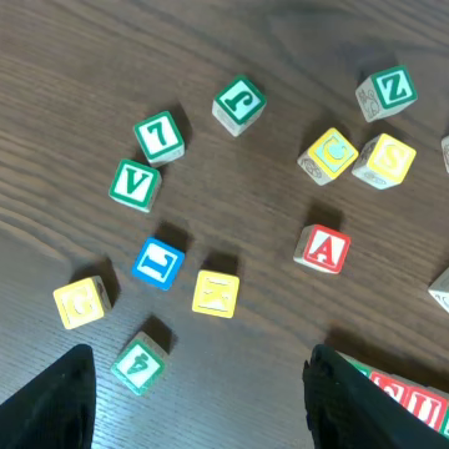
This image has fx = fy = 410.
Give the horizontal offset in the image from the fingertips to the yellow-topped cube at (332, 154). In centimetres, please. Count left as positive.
-10.2
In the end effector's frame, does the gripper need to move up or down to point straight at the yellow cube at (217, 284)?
down
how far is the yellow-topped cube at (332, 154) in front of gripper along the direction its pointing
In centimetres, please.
22.7
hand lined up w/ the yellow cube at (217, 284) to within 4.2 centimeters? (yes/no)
no
